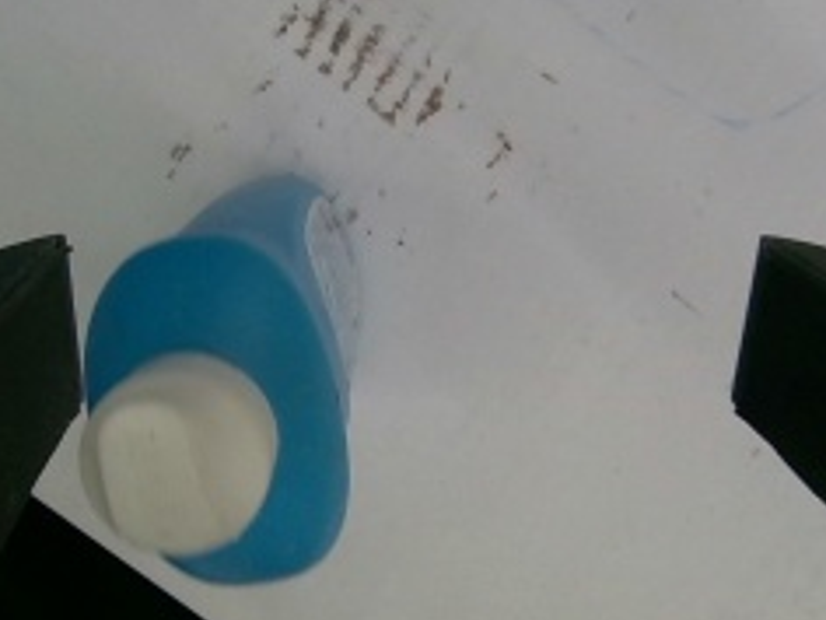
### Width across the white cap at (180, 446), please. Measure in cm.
3.2 cm

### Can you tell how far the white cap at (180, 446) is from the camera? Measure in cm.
11.8 cm

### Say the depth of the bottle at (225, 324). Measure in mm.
146 mm

